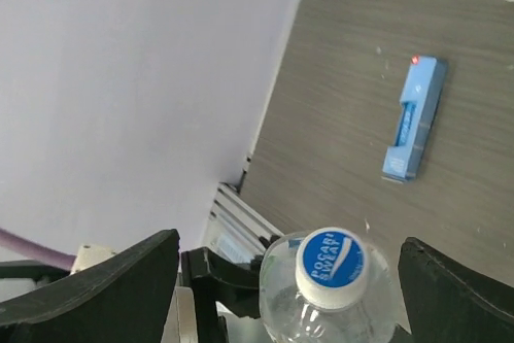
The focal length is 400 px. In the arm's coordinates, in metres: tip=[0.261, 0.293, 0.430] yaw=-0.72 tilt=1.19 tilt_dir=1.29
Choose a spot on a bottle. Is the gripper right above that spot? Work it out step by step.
Bottle: at (328, 293)
Going straight down, the gripper lands at: (337, 244)
Offset right in the image ~ -0.003 m
Offset up in the image ~ -0.020 m
Image right, in the arm's axes = (cos(yaw), sin(yaw)) = (cos(-0.72), sin(-0.72)) = (0.752, -0.659)
Image up, in the arm's axes = (-sin(yaw), cos(yaw)) = (0.659, 0.752)
Move = offset right * image right + offset up * image up = -0.003 * (0.752, -0.659) + (-0.020) * (0.659, 0.752) = (-0.015, -0.013) m
Goal = tip + move = (0.261, 0.293) + (-0.015, -0.013) = (0.246, 0.280) m
Distance to move = sqrt((-0.015)**2 + (-0.013)**2) = 0.01985 m
Lined up (within 0.02 m)? 0.01985 < 0.02, so yes
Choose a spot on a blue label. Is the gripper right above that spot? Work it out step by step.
Blue label: at (332, 258)
Going straight down, the gripper lands at: (337, 244)
Offset right in the image ~ -0.002 m
Offset up in the image ~ -0.006 m
Image right, in the arm's axes = (cos(yaw), sin(yaw)) = (cos(-0.72), sin(-0.72)) = (0.752, -0.659)
Image up, in the arm's axes = (-sin(yaw), cos(yaw)) = (0.659, 0.752)
Move = offset right * image right + offset up * image up = -0.002 * (0.752, -0.659) + (-0.006) * (0.659, 0.752) = (-0.005, -0.003) m
Goal = tip + move = (0.261, 0.293) + (-0.005, -0.003) = (0.256, 0.290) m
Distance to move = sqrt((-0.005)**2 + (-0.003)**2) = 0.006 m
Lined up (within 0.02 m)? 0.006 < 0.02, so yes
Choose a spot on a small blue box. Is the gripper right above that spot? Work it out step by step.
Small blue box: at (426, 76)
Going straight down, the gripper lands at: (337, 244)
Offset right in the image ~ -0.133 m (as if seen from straight overhead; perspective puts the point's pixel right of the landing spot)
Offset up in the image ~ 0.220 m
Image right, in the arm's axes = (cos(yaw), sin(yaw)) = (cos(-0.72), sin(-0.72)) = (0.752, -0.659)
Image up, in the arm's axes = (-sin(yaw), cos(yaw)) = (0.659, 0.752)
Move = offset right * image right + offset up * image up = -0.133 * (0.752, -0.659) + 0.220 * (0.659, 0.752) = (0.045, 0.253) m
Goal = tip + move = (0.261, 0.293) + (0.045, 0.253) = (0.306, 0.546) m
Distance to move = sqrt(0.045**2 + 0.253**2) = 0.257 m
Lined up (within 0.02 m)? 0.257 >= 0.02, so no
